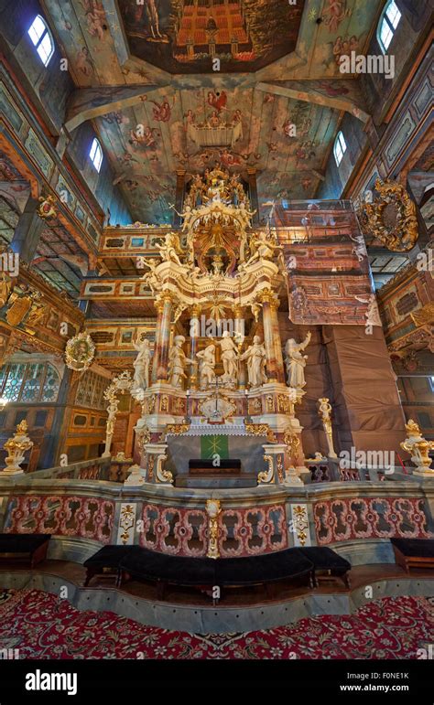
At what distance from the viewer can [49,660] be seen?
2.46 meters

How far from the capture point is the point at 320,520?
4195 mm

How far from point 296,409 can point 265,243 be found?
6697 millimetres

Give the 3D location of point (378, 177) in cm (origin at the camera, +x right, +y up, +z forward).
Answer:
(611, 661, 997)

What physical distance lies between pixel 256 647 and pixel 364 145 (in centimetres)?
1515

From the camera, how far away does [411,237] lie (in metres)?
8.45

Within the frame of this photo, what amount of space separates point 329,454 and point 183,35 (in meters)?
18.4

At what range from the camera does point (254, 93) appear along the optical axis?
12.9 metres

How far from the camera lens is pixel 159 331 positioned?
946 centimetres

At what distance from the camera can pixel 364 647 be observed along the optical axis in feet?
8.74

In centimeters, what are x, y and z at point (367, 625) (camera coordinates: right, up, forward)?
(171, -311, 299)

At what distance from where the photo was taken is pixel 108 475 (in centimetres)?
1006

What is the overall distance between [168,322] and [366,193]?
9.70 meters

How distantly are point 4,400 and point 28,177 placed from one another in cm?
868

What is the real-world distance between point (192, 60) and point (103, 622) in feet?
61.4

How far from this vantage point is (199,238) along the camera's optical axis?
12.4m

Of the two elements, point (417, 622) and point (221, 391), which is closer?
point (417, 622)

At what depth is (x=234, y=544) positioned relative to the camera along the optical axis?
408cm

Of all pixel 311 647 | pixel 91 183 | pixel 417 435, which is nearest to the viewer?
pixel 311 647

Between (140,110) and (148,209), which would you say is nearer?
(140,110)

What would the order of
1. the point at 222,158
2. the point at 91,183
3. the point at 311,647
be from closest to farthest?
the point at 311,647, the point at 91,183, the point at 222,158

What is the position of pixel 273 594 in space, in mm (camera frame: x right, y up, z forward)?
(680, -2928, 3184)

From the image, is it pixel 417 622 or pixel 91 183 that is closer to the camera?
pixel 417 622
